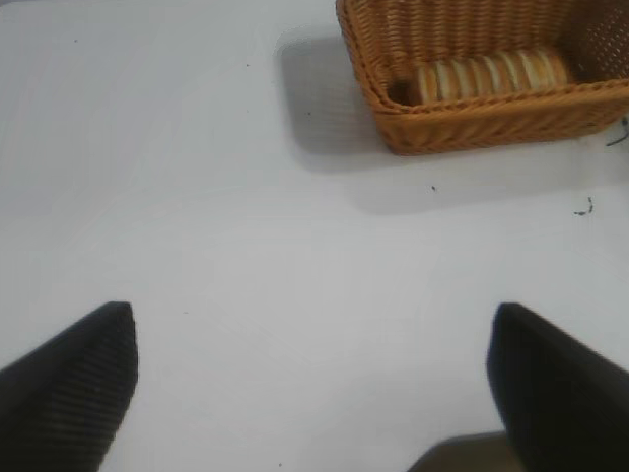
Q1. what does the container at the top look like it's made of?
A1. It looks like woven wicker or a similar woven material.

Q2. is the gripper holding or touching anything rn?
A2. nothing, it's empty

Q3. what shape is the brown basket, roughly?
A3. roughly rectangular

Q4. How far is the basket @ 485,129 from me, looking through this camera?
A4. The basket @ 485,129 appears at a camera distance of 410 millimetres.

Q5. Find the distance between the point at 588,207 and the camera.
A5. The point at 588,207 appears at a camera distance of 414 millimetres.

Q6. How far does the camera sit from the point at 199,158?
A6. In camera coordinates, the point at 199,158 has a depth of 451 millimetres.

